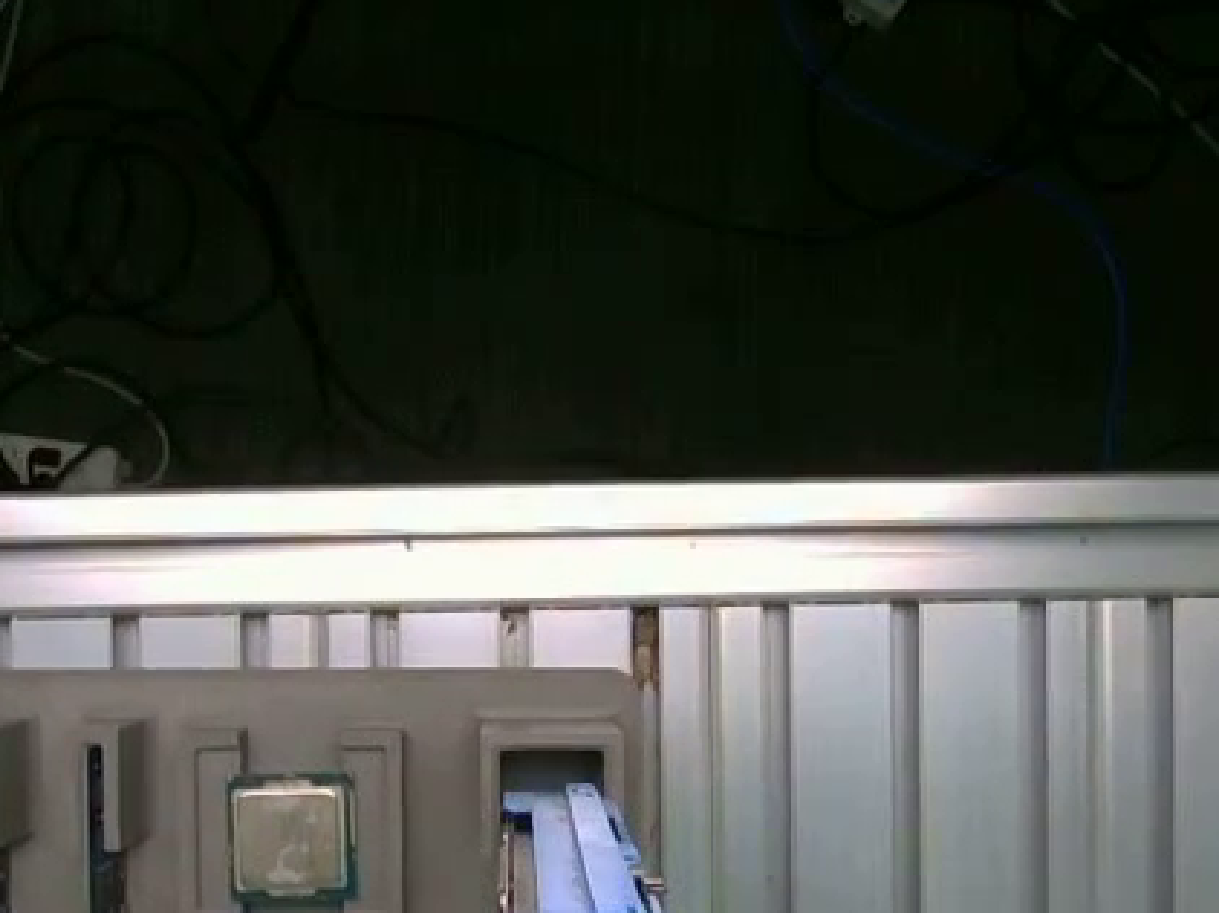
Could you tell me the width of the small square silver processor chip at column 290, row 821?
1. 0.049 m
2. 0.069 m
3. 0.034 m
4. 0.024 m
3
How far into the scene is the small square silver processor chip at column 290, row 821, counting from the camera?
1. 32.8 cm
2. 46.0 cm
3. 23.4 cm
1
